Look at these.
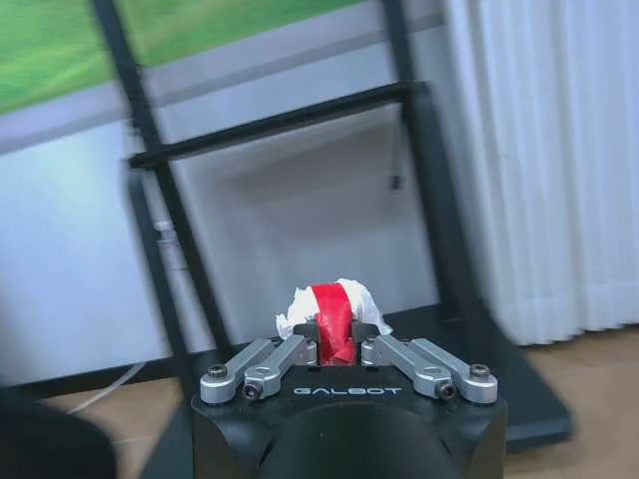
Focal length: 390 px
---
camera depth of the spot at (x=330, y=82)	0.850m
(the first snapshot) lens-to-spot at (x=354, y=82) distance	0.846m
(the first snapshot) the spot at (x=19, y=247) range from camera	1.037m
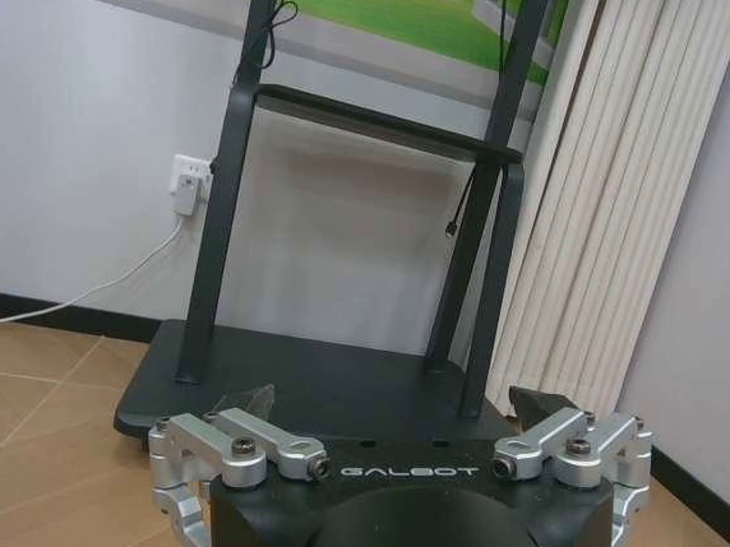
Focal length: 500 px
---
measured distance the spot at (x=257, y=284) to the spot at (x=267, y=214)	0.165m
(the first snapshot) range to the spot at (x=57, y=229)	1.011m
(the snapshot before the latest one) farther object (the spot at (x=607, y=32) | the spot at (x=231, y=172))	the spot at (x=231, y=172)
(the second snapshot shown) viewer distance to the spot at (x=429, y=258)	1.212m
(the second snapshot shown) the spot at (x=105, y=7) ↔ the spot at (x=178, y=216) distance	0.427m
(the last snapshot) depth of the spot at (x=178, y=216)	1.095m
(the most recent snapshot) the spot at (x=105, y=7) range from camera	0.984m
